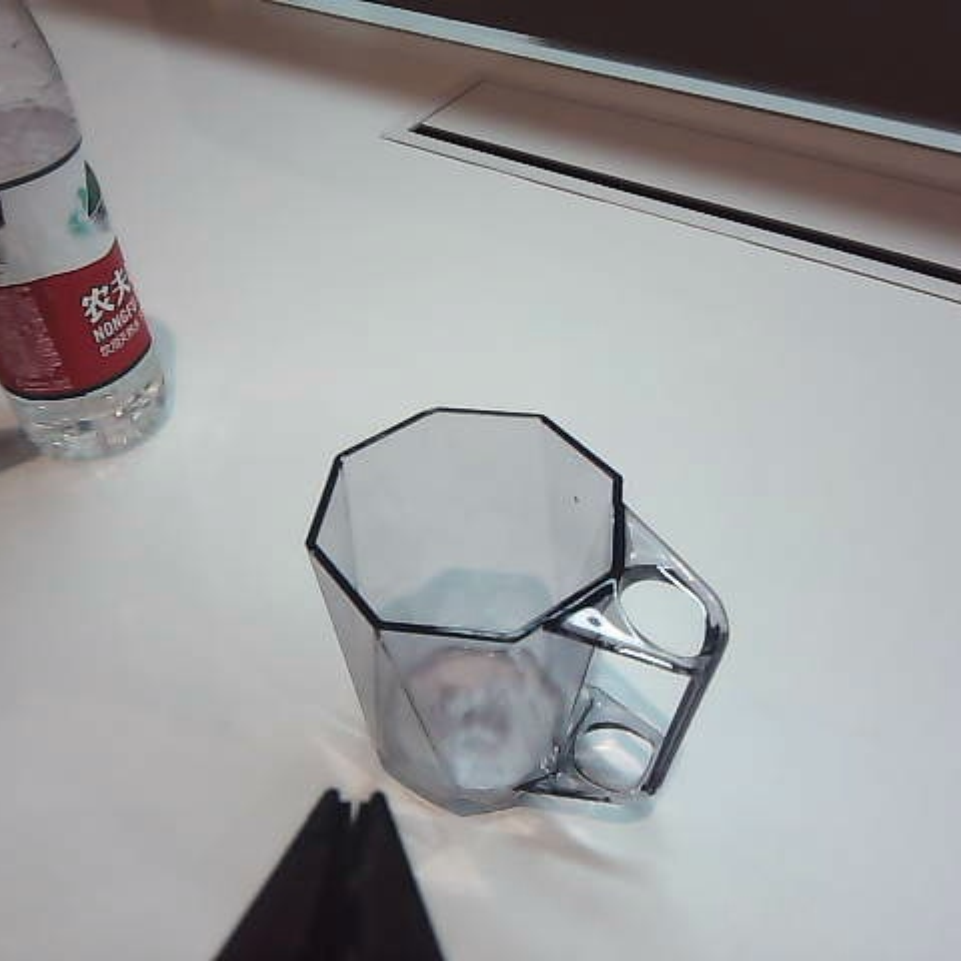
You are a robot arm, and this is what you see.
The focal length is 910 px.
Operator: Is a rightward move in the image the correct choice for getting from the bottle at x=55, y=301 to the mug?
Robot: yes
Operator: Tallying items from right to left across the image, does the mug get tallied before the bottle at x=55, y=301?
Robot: yes
